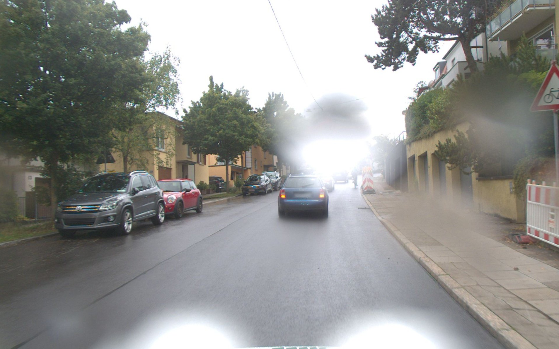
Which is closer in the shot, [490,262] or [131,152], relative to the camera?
[490,262]

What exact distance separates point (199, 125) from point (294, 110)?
31.5 meters

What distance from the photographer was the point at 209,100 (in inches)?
1417

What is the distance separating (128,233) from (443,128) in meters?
13.0

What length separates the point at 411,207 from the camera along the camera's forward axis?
1757 centimetres

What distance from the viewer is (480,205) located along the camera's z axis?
47.6 ft

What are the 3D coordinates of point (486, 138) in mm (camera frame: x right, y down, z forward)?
(5878, -990, 13356)

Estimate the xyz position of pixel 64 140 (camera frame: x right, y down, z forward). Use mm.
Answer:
(-6351, -951, 13999)

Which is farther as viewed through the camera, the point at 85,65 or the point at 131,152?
the point at 131,152

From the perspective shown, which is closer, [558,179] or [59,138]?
[558,179]

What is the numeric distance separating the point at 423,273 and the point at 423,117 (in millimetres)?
19434

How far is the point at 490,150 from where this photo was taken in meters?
13.2

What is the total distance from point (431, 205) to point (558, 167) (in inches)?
358

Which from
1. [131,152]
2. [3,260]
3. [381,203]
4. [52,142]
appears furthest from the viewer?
[131,152]

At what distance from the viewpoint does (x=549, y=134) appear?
844 cm

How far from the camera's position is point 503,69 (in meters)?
11.7

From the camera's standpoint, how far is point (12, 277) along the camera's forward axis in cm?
738

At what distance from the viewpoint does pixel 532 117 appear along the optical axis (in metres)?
8.52

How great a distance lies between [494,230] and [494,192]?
12.1 feet

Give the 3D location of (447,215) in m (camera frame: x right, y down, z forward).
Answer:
(4.84, 1.11, 13.57)

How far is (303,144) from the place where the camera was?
63405mm

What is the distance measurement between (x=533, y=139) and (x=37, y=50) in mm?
12267

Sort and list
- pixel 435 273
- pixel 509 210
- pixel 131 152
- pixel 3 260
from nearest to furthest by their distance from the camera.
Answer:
1. pixel 435 273
2. pixel 3 260
3. pixel 509 210
4. pixel 131 152
